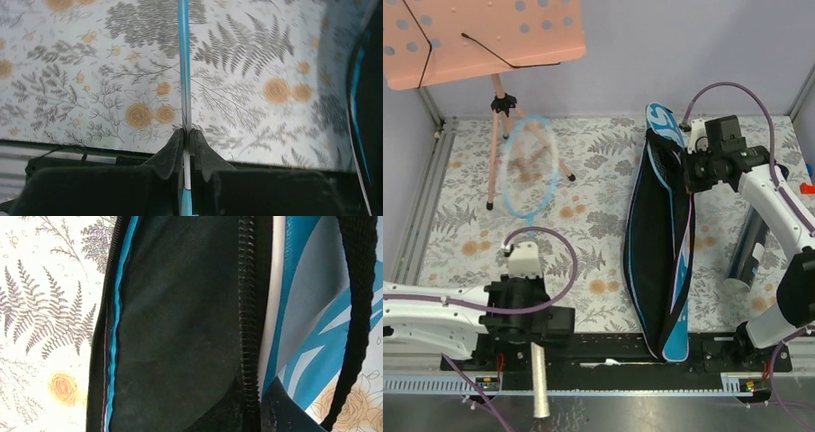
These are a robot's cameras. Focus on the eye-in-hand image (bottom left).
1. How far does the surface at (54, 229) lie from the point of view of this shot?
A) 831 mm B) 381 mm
B
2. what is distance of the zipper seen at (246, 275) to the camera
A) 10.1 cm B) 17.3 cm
A
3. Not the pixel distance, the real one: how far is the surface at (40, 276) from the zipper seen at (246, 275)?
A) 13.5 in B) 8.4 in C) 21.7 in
A
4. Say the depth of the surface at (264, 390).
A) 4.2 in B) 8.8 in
A
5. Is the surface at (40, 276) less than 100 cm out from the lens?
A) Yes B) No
A
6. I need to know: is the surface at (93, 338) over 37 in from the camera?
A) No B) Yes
A
